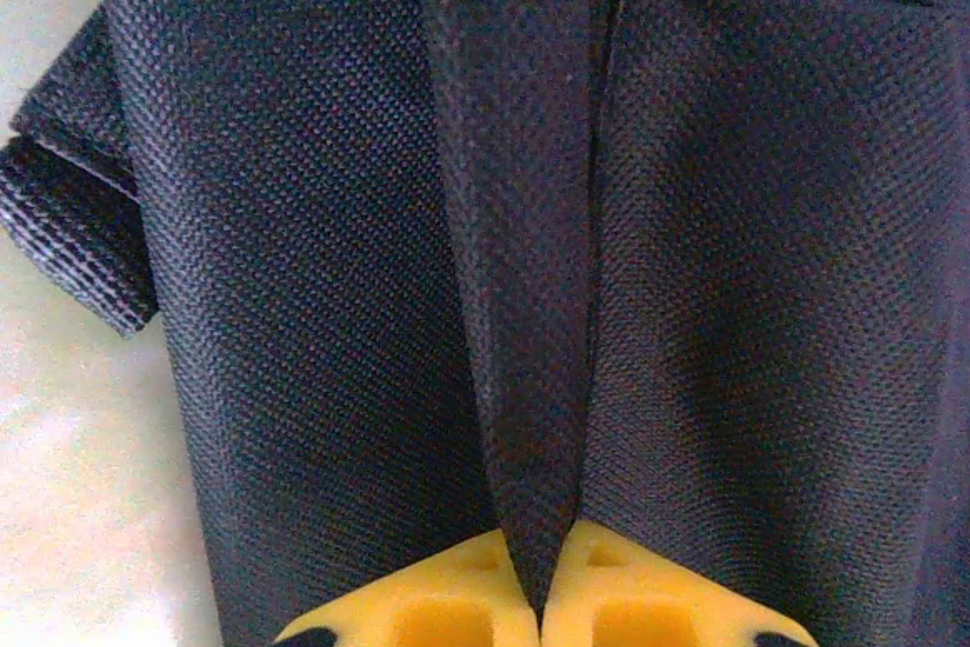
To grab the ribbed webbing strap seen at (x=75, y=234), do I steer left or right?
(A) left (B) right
(A) left
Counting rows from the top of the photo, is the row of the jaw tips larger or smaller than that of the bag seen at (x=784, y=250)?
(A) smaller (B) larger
(B) larger
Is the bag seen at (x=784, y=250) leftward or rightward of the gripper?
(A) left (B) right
(B) right
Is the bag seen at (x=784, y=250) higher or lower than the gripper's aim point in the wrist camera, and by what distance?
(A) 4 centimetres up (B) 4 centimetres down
(A) 4 centimetres up
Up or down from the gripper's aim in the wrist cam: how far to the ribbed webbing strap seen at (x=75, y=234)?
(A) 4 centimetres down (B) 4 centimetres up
(B) 4 centimetres up
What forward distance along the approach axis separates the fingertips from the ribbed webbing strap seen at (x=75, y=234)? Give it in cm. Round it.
1 centimetre
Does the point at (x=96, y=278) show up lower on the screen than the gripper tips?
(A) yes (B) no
(B) no
